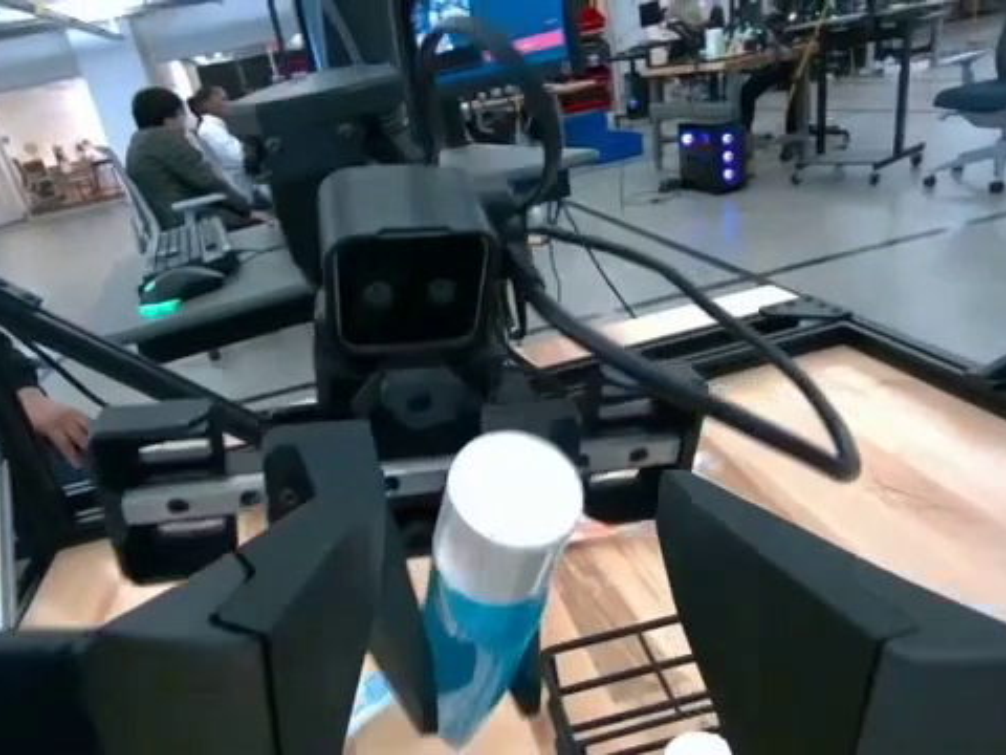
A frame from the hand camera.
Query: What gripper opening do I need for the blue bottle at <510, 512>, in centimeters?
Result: I'd put it at 2.1 centimeters.
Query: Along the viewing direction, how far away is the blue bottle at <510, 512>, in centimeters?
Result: Roughly 11.1 centimeters.
